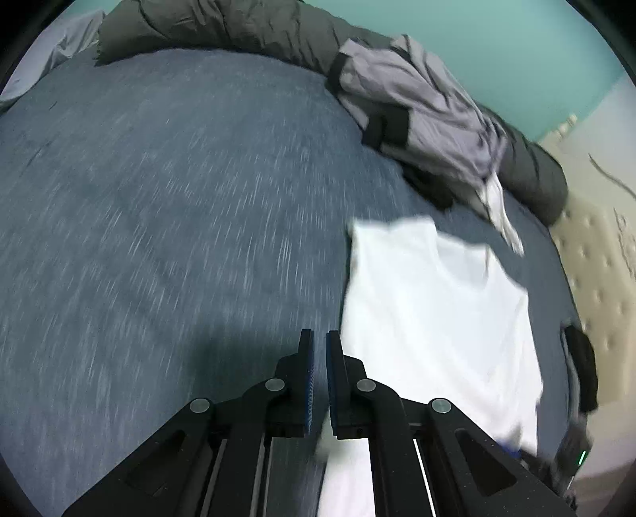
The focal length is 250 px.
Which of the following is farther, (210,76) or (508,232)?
(508,232)

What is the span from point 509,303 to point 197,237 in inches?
20.19

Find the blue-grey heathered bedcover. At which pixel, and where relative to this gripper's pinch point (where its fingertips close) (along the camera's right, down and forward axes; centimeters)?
[158, 198], offset (-15.4, -10.4, 6.3)

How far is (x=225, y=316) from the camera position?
7.07 inches

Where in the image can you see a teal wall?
[496,43]

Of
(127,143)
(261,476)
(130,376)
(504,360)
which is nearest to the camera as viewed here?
(261,476)

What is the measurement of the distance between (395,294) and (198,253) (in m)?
0.195

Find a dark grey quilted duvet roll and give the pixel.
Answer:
(223, 28)

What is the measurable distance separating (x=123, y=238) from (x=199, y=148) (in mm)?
141

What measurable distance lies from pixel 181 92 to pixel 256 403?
1.441ft

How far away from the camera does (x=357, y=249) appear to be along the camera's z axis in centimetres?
24.9

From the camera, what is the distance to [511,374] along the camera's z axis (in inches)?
11.32

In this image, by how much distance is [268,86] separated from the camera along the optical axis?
35.9cm

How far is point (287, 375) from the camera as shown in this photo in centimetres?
8.8

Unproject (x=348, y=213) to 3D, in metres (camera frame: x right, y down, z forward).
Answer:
(0.035, -0.067, 0.284)

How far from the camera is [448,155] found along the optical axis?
35.2 cm

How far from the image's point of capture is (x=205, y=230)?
0.202 m

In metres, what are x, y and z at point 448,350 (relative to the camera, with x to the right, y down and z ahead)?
(0.154, 0.095, 0.251)

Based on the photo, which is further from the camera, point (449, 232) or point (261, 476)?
point (449, 232)

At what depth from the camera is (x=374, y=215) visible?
0.306 metres
